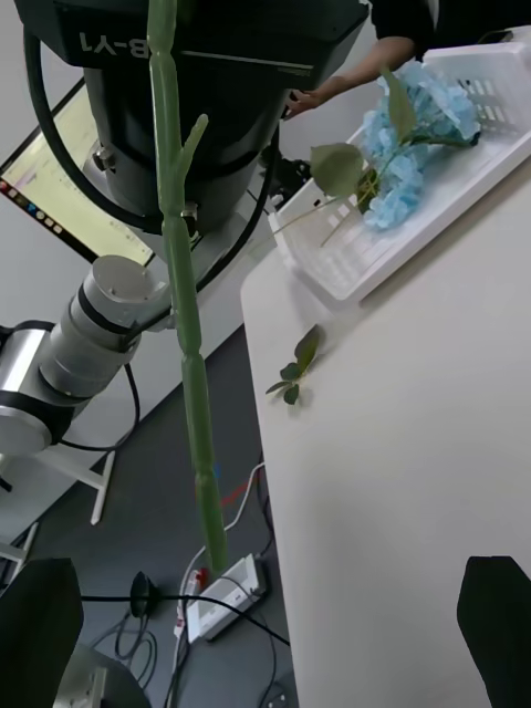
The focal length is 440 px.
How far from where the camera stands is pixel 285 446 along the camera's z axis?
0.57 m

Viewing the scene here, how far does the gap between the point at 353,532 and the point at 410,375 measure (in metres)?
0.18

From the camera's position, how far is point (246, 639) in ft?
4.62

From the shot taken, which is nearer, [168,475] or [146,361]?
[168,475]

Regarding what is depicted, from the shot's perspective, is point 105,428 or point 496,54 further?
point 105,428

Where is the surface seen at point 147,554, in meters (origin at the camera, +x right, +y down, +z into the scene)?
(-0.545, 0.970, 2.104)

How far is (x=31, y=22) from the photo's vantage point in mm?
135

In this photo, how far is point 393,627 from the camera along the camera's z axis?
34.3cm

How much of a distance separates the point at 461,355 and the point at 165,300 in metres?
0.31

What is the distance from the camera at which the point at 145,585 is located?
6.350ft

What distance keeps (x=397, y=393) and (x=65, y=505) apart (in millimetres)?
3494

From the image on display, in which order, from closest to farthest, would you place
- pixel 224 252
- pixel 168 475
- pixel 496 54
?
pixel 224 252, pixel 496 54, pixel 168 475

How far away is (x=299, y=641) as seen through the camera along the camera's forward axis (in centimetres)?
39.7

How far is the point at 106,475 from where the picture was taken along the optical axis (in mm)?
3019

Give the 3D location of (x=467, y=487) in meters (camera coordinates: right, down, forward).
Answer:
(0.175, 0.111, 0.365)

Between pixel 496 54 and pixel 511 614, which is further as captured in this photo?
pixel 496 54

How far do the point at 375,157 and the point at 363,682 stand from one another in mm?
696

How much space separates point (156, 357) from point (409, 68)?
241.9cm

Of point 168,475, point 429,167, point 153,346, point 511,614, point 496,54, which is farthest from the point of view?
point 153,346

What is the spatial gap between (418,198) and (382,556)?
1.717 feet

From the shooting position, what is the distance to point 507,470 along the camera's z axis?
34.9 cm

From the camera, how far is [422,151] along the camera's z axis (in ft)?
2.26

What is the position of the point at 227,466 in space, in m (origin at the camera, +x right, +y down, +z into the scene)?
(-0.152, 0.519, 2.039)
